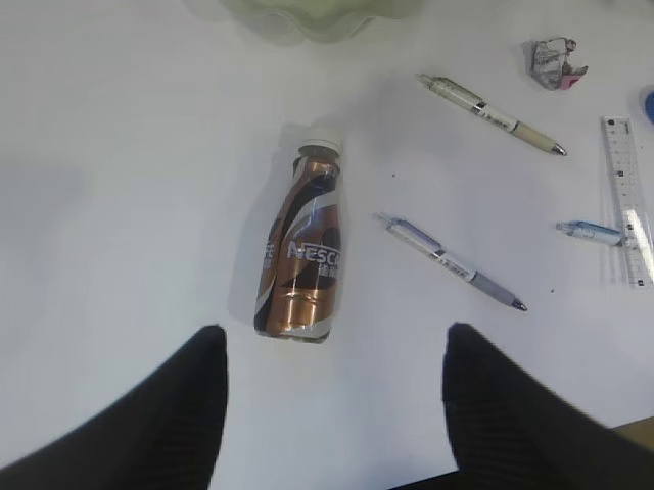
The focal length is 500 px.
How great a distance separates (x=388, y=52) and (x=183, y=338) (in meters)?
0.30

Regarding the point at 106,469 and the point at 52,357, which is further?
the point at 52,357

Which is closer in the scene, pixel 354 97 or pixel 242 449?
pixel 242 449

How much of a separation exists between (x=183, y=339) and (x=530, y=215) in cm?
31.2

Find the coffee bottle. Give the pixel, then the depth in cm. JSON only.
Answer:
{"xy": [305, 259], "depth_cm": 35.6}

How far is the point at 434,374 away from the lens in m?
0.42

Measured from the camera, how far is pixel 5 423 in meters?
0.37

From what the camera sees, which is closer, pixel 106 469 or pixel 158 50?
pixel 106 469

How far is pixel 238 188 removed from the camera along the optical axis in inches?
16.19

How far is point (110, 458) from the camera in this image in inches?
2.64

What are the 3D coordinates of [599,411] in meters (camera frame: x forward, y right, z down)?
(0.435, 0.232, 0.158)

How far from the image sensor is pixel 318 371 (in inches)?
15.90

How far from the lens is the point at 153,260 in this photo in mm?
395

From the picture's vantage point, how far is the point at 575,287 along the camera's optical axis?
44.4 centimetres

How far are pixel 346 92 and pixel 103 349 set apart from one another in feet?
0.93

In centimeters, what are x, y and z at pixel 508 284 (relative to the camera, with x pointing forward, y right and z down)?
(43.6, 15.5, 4.9)

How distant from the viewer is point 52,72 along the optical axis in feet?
1.31

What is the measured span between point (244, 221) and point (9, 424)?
0.736 ft
